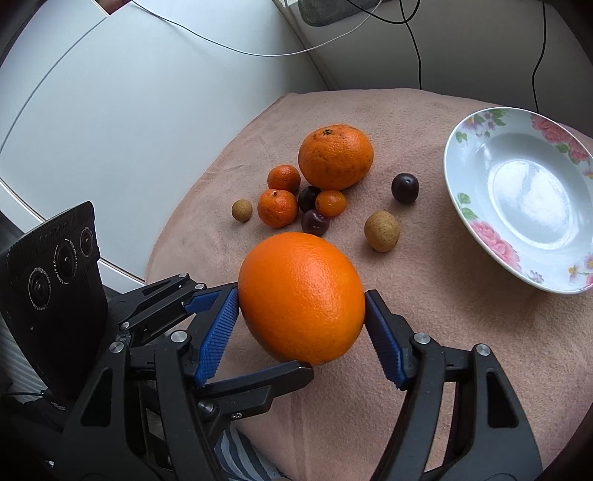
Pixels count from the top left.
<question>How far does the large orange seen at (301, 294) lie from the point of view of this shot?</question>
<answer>9.2cm</answer>
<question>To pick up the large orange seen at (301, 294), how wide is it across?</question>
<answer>5.9cm</answer>
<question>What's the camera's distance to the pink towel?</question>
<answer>13.2cm</answer>
